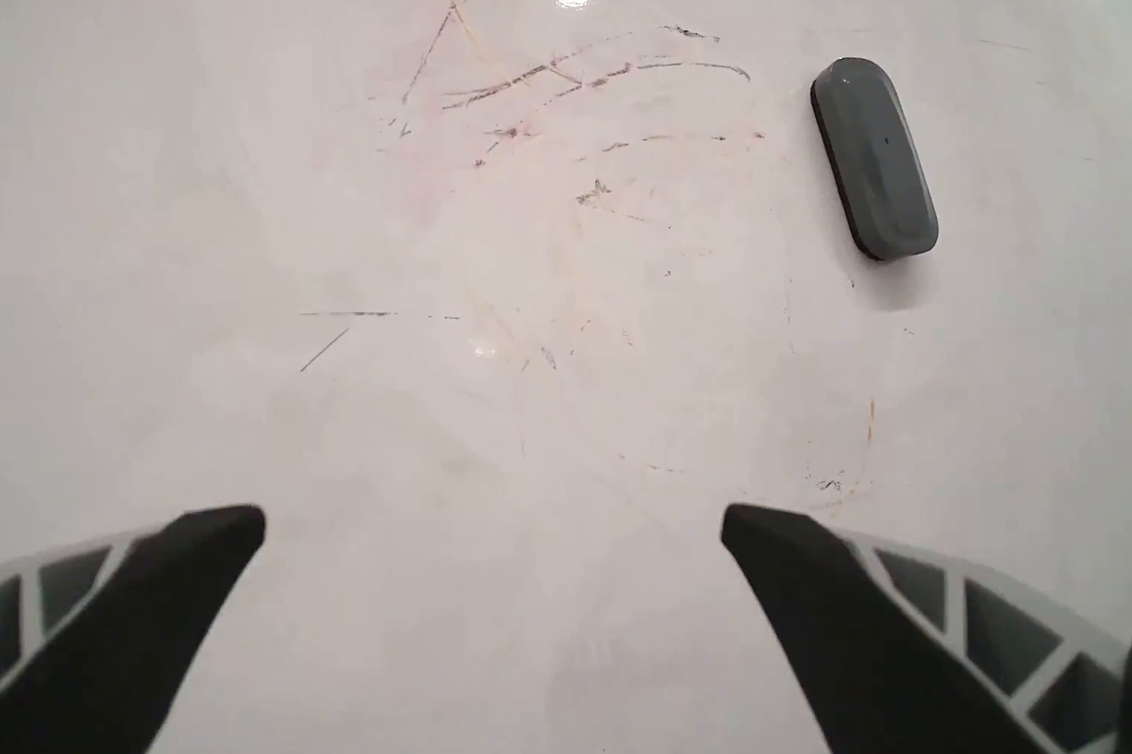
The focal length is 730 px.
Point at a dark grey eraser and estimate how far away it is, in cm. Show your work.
Pixel: (856, 104)
Opposite edges: (843, 58), (904, 256)
Size in pixels = √((904 - 843)² + (256 - 58)²) = 207 px
Actual size ≈ 12.5 cm
Distance from the camera = focal length × actual size / size in pixels = 730 × 12.5 / 207 = 44.1 cm
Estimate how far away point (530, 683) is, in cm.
29.7
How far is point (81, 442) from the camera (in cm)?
25.5
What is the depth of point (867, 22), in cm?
47.4
